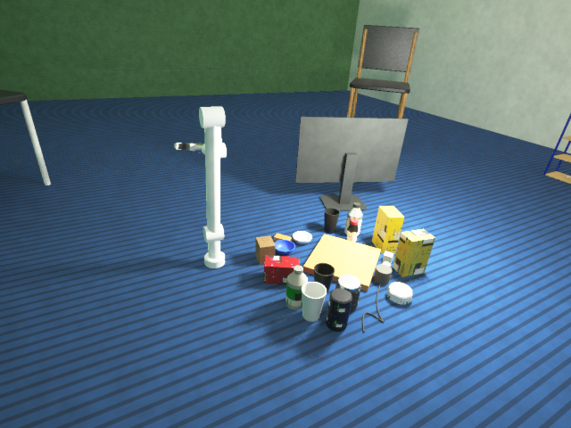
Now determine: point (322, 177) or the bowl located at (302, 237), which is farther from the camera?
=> point (322, 177)
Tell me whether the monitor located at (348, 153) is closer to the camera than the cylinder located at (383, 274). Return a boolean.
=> false
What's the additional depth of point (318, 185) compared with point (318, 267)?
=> about 0.82 meters
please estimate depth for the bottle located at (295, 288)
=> about 1.09 meters
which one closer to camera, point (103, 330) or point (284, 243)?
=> point (103, 330)
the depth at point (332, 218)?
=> about 1.51 meters
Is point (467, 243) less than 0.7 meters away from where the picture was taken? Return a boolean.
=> false
